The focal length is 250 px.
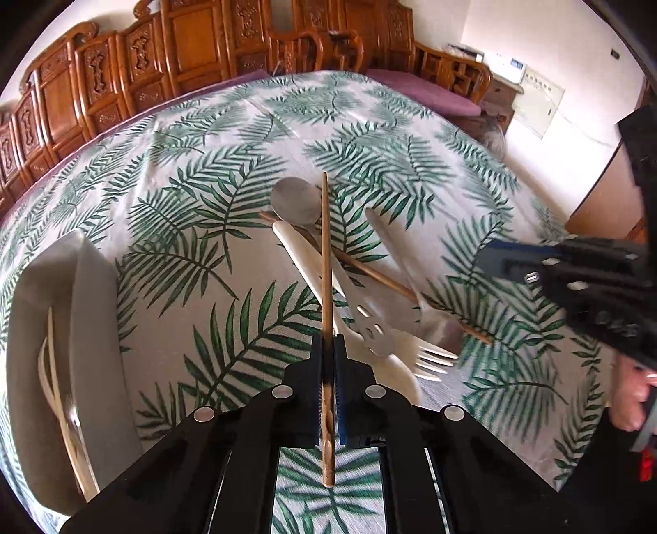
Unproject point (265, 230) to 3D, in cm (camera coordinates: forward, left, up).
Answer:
(19.6, 5.0, 4.0)

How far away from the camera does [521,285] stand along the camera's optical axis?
0.186 m

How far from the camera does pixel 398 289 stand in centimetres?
17.4

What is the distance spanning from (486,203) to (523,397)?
0.211 meters

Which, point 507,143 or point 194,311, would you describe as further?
point 507,143

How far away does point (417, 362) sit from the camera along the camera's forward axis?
14.2 centimetres

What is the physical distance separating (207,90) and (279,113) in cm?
76.2

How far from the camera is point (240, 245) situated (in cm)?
18.7

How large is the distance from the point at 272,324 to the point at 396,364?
0.080 m

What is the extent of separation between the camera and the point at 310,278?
6.58 inches

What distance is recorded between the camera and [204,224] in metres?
0.197

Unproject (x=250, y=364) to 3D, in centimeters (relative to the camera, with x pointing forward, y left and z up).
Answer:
(14.2, 4.7, -5.1)

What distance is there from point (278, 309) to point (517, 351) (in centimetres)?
18.6

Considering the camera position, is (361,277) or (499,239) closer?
(361,277)

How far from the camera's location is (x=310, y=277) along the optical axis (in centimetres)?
16.7

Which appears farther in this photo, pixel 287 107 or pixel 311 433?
pixel 287 107

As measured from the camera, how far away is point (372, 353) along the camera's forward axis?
14.1 centimetres
